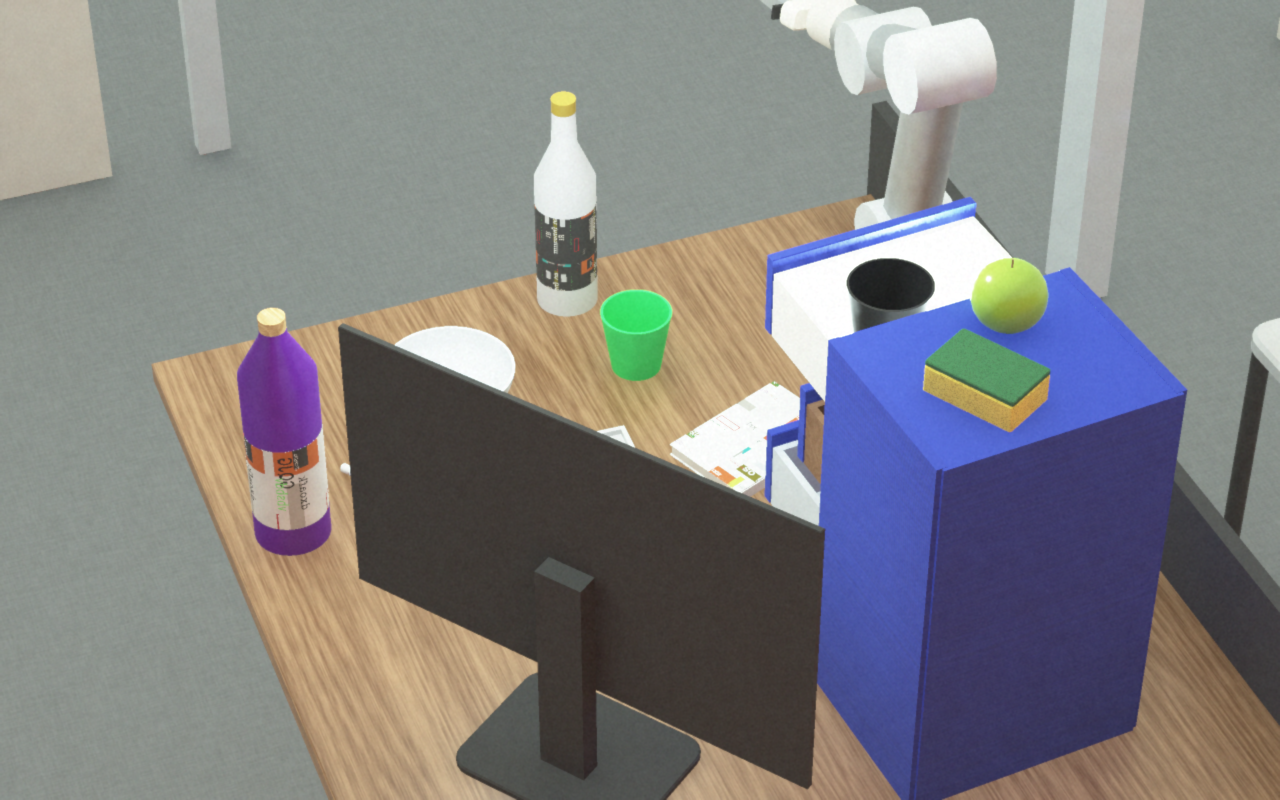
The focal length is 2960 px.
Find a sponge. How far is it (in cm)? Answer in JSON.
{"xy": [986, 380], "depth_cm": 280.8}
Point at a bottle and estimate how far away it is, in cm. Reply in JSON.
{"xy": [565, 218], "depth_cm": 360.1}
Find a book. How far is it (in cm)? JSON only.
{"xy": [738, 439], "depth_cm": 349.2}
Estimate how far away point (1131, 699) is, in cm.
311.6
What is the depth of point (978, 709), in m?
3.010
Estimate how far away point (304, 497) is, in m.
3.313
